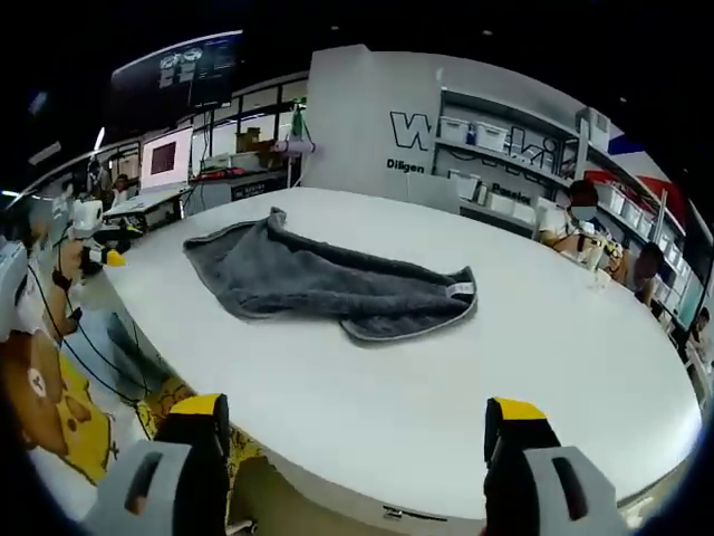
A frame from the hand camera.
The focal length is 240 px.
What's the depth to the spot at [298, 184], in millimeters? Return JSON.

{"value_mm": 2982}

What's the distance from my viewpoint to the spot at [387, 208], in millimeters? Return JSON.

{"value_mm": 1009}

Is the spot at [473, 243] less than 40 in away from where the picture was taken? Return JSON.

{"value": true}

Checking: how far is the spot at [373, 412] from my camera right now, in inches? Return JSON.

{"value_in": 8.3}

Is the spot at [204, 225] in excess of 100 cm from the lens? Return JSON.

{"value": false}

